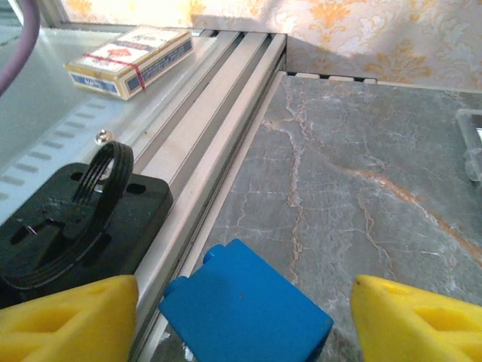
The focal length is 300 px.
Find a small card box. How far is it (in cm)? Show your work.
Pixel: (128, 56)
Opposite edges: (83, 88), (190, 33)
Apparent size = sqrt((190 - 83)^2 + (88 - 33)^2) = 120 px
Physical size ≈ 9.8 cm
Depth = focal length * physical size / apparent size = 300 * 9.8 / 120 = 24.5 cm
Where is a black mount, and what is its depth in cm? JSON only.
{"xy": [76, 219], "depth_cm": 12.6}
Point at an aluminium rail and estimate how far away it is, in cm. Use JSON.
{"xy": [204, 158], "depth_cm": 17.4}
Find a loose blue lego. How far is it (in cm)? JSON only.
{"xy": [245, 305], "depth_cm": 8.2}
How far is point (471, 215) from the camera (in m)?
0.13
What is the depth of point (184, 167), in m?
0.17
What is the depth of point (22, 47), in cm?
11.3
